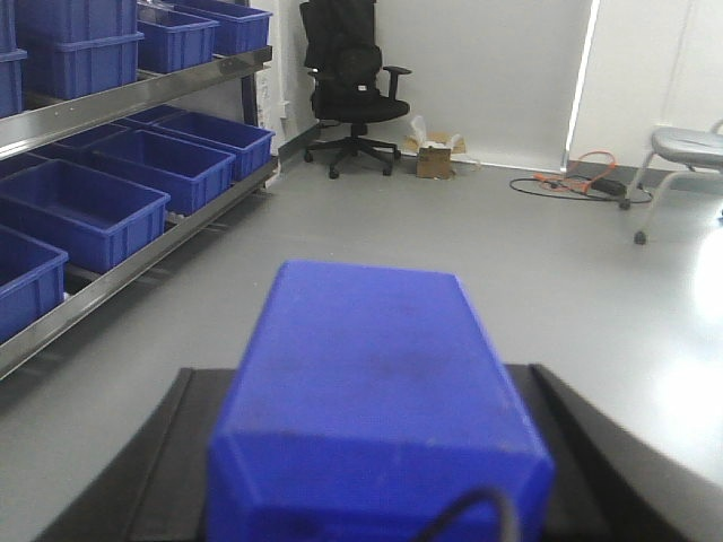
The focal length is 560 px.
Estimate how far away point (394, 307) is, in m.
0.102
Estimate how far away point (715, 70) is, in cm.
285.8
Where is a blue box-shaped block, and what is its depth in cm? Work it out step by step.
Pixel: (373, 405)
Opposite edges: (225, 401), (521, 401)
Span in the image = 521 − 225 = 296 px
Actual span ≈ 4.1 cm
Distance = focal length × actual span / span in the image = 560 × 4.1 / 296 = 7.8 cm
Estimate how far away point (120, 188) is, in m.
1.947
